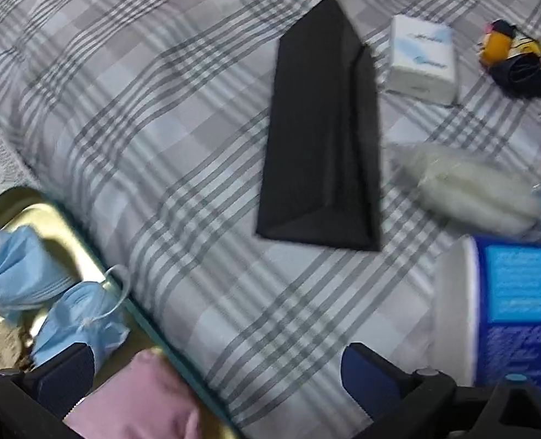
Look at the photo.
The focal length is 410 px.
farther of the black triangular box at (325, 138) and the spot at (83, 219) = The spot at (83, 219)
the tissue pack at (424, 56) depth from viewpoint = 0.262 m
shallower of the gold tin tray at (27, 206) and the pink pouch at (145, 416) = The pink pouch
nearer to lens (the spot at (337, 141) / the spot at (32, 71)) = The spot at (337, 141)
